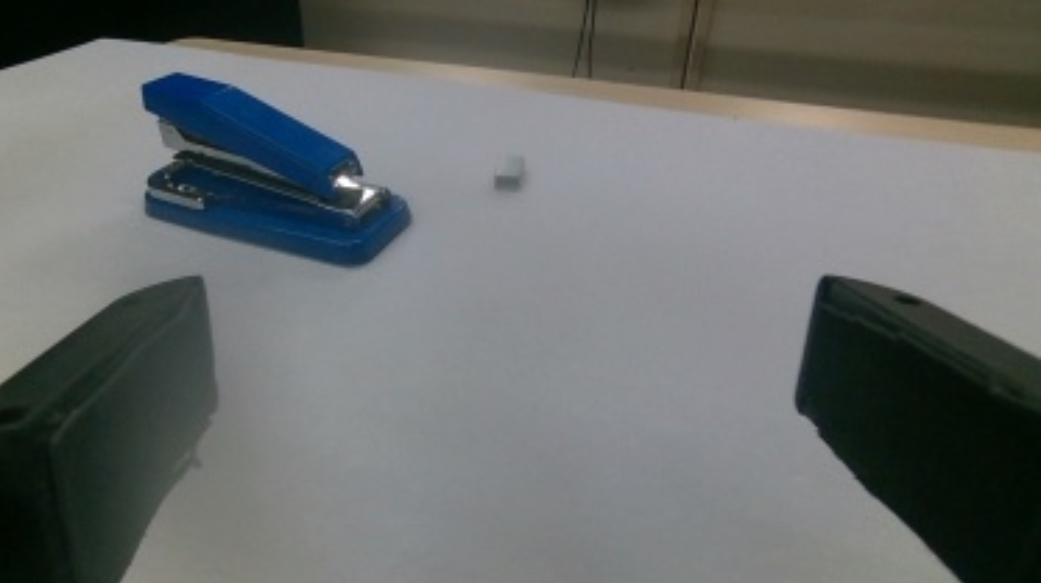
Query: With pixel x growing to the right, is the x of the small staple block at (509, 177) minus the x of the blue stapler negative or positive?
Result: Positive
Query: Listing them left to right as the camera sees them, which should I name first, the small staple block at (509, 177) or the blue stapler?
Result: The blue stapler
